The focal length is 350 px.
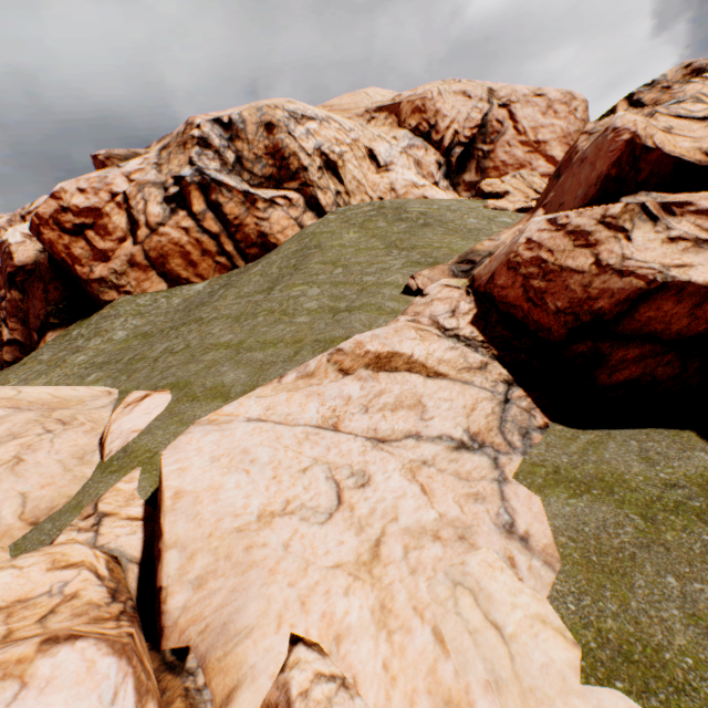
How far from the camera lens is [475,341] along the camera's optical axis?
10.1 meters

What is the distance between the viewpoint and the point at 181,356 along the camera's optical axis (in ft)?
53.3

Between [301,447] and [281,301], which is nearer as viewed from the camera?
[301,447]

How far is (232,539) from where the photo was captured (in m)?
5.64

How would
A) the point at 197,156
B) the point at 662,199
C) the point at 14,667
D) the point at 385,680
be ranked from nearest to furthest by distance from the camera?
the point at 14,667 → the point at 385,680 → the point at 662,199 → the point at 197,156

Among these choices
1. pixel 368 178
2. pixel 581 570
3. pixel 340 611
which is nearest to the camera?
pixel 340 611

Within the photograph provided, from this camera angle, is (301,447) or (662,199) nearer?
(301,447)

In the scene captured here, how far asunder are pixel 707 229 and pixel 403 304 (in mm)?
9237

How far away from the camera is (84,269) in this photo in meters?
32.2

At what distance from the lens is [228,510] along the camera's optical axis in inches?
242

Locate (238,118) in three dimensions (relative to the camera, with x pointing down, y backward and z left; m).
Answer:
(-21.62, -32.56, 10.63)

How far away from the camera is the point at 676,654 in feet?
14.3

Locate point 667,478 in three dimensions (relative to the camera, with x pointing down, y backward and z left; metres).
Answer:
(2.26, -6.42, -5.69)

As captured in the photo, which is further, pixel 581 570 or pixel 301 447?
pixel 301 447

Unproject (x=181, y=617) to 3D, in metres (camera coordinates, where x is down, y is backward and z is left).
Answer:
(3.63, -4.87, 2.37)

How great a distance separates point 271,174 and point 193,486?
3325 cm

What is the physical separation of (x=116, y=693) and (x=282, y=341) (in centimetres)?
1141

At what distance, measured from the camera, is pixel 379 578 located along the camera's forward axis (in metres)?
5.44

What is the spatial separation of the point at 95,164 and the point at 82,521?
5889 centimetres

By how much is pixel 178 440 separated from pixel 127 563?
7.85 feet

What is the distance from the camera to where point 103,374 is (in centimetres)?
1938

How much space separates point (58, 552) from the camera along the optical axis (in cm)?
530

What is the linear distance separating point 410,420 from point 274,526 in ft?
12.8
